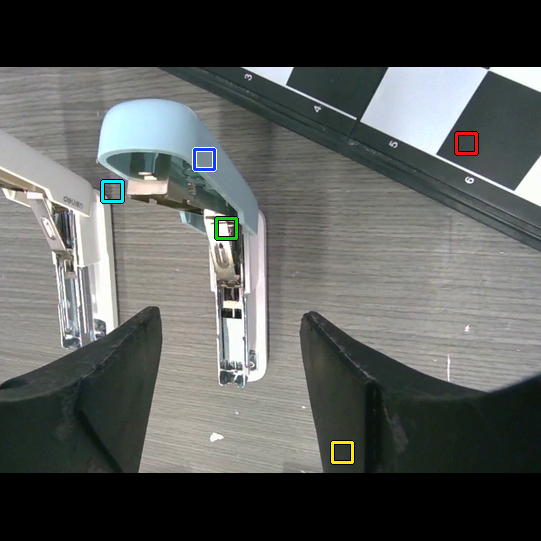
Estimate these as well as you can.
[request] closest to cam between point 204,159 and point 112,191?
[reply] The closer one is point 204,159.
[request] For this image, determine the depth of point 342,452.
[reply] Its depth is about 9.5 cm.
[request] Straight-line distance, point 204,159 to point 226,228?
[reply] Best guess: 5.9 cm.
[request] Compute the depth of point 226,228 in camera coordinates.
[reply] 16.3 cm, roughly.
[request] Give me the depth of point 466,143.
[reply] Approximately 16.1 cm.
